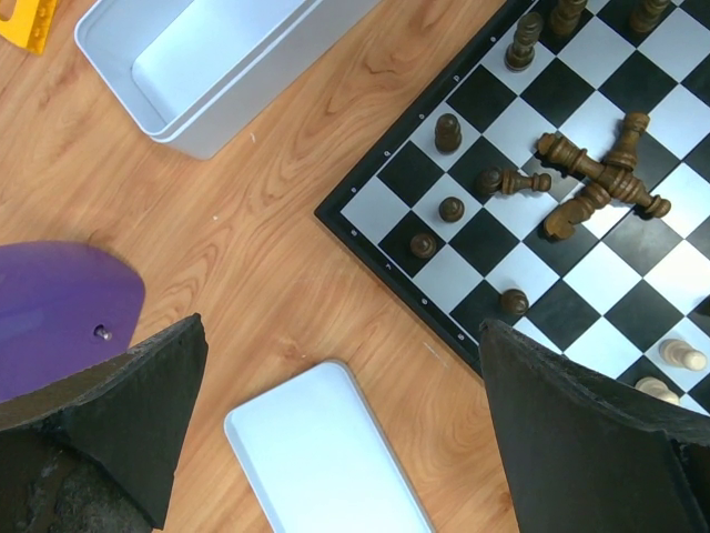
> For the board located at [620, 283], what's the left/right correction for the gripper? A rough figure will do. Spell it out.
one hundred sixty-three millimetres to the right
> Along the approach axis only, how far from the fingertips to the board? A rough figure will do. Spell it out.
ninety-two millimetres
